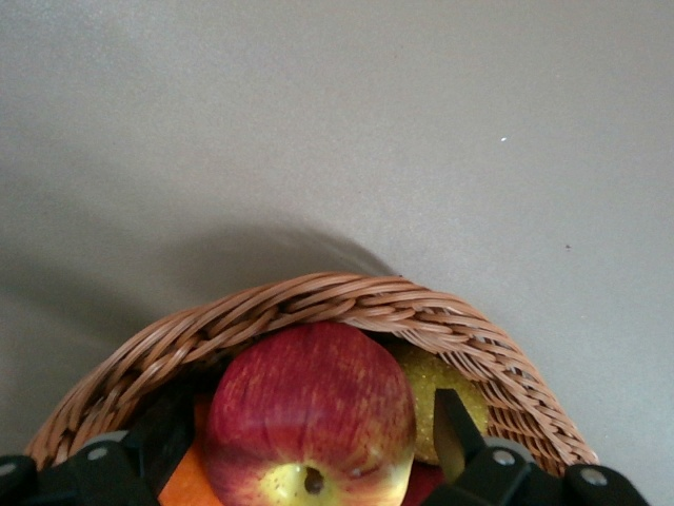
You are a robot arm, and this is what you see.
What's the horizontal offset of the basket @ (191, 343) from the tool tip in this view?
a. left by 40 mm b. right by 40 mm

a.

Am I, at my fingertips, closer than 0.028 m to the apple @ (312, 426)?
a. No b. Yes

a.

